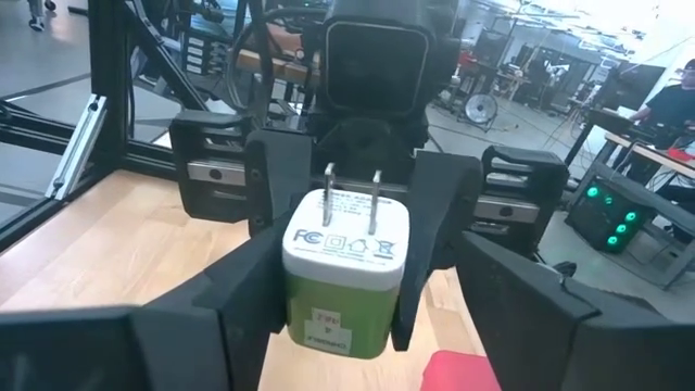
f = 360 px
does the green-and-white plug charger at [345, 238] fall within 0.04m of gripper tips Yes.
